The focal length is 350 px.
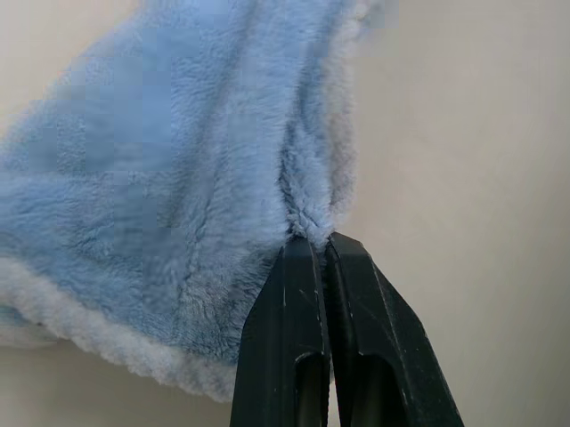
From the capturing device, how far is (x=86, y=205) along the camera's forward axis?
96mm

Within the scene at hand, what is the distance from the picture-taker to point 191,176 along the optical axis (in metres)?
0.097

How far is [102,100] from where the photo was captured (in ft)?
0.356

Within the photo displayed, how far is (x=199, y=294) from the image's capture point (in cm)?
8.6

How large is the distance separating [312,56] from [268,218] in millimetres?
49

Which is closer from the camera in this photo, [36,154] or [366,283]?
[366,283]

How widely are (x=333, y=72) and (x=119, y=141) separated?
2.58 inches

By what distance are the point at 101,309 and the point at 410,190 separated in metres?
0.093

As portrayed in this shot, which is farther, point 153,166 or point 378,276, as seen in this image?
point 153,166

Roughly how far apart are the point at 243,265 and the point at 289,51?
2.43 inches

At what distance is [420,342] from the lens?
0.200ft

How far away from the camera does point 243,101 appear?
3.84 inches

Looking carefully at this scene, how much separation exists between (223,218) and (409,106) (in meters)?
0.074

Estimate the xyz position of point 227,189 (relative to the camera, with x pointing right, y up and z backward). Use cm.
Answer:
(-1.5, 0.7, -9.1)

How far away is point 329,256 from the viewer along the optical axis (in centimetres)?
7.9

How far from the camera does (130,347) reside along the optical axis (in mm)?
85

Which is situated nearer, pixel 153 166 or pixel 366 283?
pixel 366 283

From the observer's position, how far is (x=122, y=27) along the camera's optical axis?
11.9 centimetres

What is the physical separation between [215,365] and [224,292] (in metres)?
0.017

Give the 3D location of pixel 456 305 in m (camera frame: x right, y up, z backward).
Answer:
(0.051, -0.027, -0.104)

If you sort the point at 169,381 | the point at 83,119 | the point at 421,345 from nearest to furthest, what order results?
the point at 421,345
the point at 169,381
the point at 83,119

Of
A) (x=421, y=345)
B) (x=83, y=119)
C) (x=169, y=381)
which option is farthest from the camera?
(x=83, y=119)

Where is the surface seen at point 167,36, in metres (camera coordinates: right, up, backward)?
(-0.038, 0.058, -0.113)
